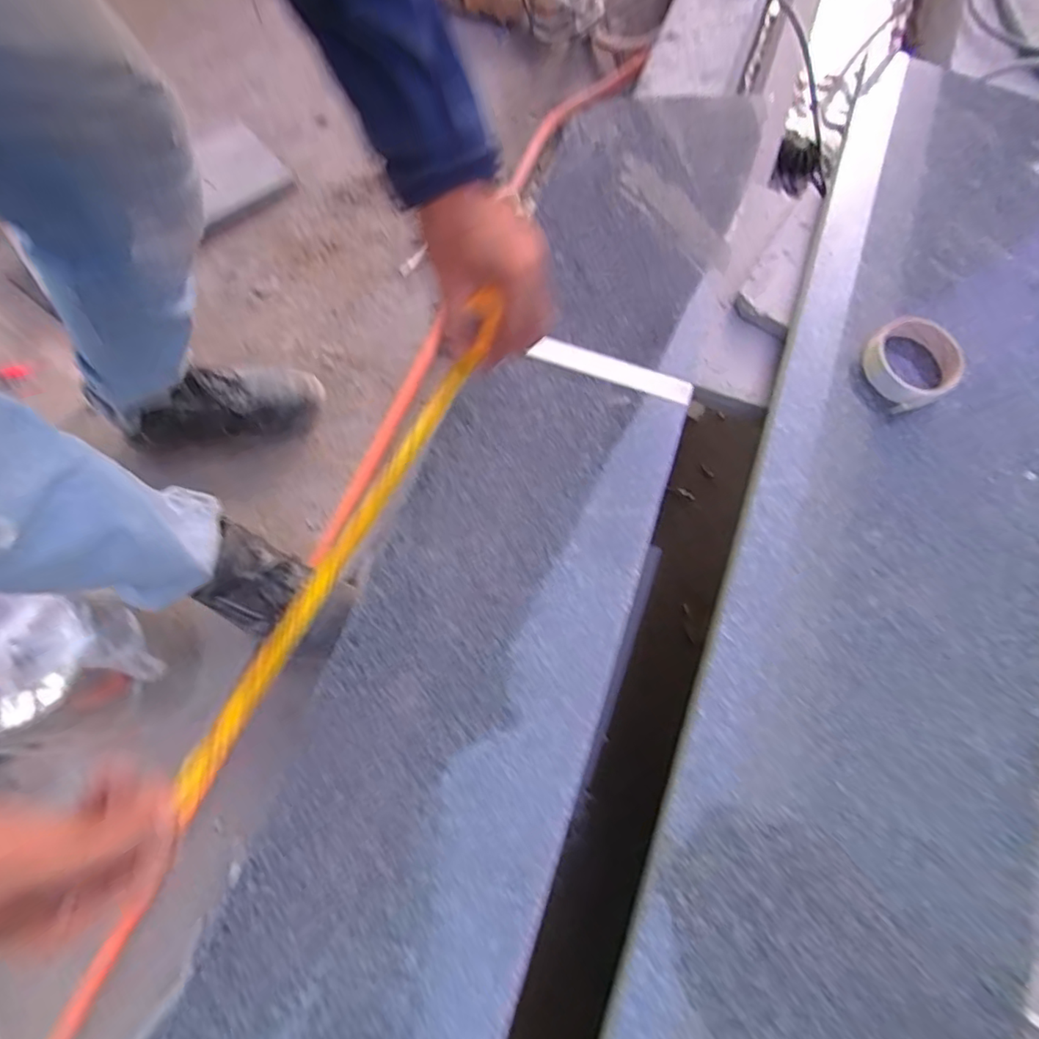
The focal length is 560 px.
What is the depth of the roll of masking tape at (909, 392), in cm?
54.2
